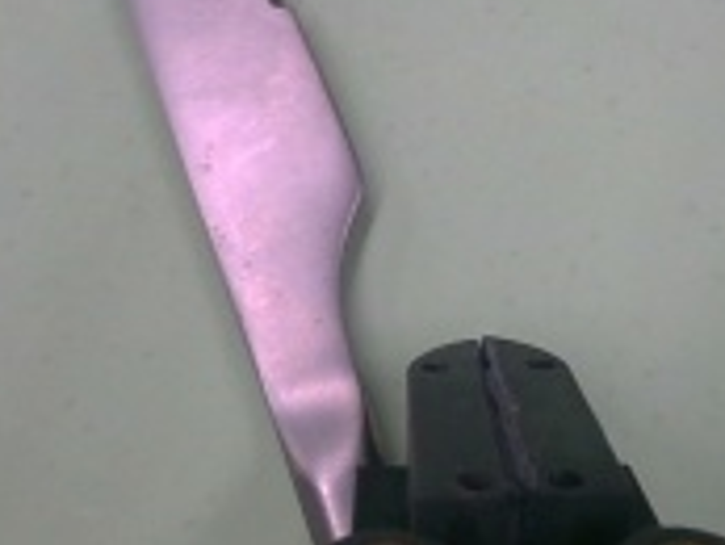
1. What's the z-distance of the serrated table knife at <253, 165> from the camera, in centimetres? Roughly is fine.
Along the camera's viewing axis, the serrated table knife at <253, 165> is 12 cm out.
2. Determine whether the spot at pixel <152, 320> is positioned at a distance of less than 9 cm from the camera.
no
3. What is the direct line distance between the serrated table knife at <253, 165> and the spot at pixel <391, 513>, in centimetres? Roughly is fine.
The 3D distance between the serrated table knife at <253, 165> and the spot at pixel <391, 513> comes to 6 cm.
